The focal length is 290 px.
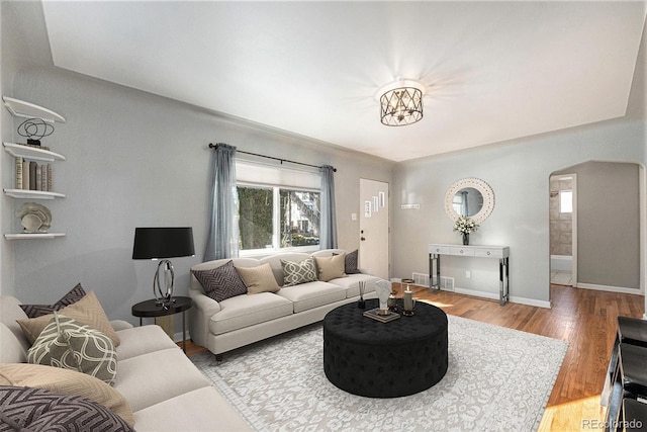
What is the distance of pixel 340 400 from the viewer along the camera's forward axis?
7.12 feet

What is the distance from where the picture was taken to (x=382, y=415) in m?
2.00

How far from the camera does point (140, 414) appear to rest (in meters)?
1.31

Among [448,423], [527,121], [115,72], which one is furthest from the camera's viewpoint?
[527,121]

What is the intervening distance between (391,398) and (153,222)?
2831 mm

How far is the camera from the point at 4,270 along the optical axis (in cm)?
219

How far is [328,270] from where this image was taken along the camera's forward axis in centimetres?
414

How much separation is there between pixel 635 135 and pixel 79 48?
6.03 meters

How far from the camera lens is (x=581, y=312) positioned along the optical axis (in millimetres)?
4180

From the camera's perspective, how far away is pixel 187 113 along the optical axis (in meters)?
3.40

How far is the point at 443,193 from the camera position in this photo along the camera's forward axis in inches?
221

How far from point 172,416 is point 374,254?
4.91m

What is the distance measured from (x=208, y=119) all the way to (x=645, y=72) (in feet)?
14.1

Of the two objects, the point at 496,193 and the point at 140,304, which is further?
the point at 496,193

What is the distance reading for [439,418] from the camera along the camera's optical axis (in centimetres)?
195

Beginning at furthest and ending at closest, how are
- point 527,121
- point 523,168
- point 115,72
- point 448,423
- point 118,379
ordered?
point 523,168 > point 527,121 > point 115,72 > point 448,423 > point 118,379

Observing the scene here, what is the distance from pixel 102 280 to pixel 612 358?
4.21m

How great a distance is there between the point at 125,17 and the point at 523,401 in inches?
148

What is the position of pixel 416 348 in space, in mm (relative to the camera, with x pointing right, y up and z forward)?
(702, -1005, 2221)

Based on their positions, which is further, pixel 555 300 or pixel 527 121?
pixel 555 300

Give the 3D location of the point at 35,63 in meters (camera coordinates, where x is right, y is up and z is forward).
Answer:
(-2.35, 1.25, 2.39)

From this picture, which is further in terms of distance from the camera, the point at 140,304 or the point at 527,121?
the point at 527,121

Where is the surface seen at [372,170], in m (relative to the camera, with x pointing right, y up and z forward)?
(0.99, 0.92, 5.90)
